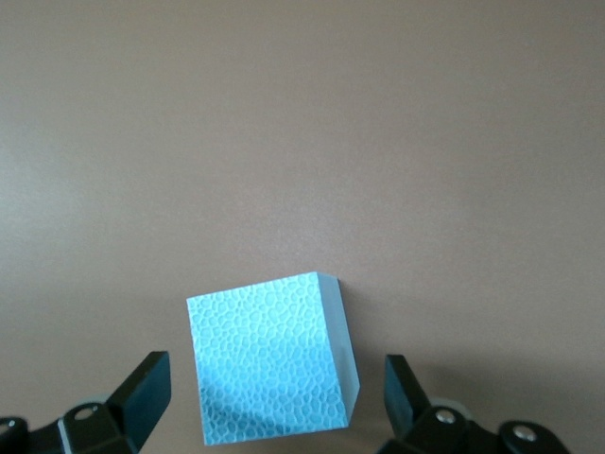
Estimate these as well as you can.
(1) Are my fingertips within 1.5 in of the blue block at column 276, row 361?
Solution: Yep.
